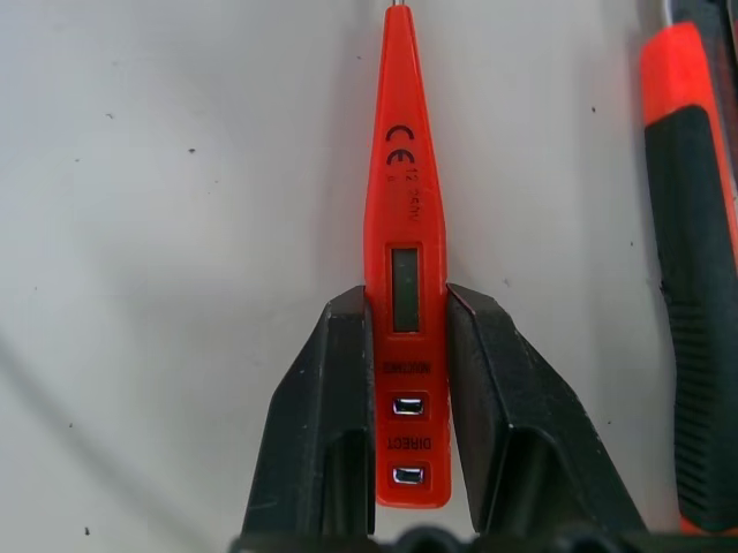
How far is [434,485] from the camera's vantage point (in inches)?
3.59

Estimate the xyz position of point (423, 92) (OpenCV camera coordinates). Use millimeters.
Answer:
(11, -38, 92)

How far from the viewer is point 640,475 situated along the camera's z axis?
0.101 m

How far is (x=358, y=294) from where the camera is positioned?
0.090 metres

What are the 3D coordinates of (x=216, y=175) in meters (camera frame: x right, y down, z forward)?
(-0.034, -0.023, 0.101)

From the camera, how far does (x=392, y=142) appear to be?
90mm

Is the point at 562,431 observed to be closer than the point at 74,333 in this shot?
Yes

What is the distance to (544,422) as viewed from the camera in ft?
0.202

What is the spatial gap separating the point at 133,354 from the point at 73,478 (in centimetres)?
3.3

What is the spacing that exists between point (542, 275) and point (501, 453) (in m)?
0.048

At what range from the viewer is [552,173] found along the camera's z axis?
3.87 inches

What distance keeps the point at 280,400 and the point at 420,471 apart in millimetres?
39

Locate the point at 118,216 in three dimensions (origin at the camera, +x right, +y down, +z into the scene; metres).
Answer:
(-0.057, -0.014, 0.102)

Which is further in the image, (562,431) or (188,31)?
(188,31)

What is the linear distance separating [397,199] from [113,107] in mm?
68

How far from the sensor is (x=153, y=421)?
0.340ft

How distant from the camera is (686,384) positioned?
0.313ft

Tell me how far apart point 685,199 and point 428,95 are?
2.20 inches

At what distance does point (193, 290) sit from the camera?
0.102 metres

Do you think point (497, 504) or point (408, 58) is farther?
point (408, 58)

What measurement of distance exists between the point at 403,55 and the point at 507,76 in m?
0.024
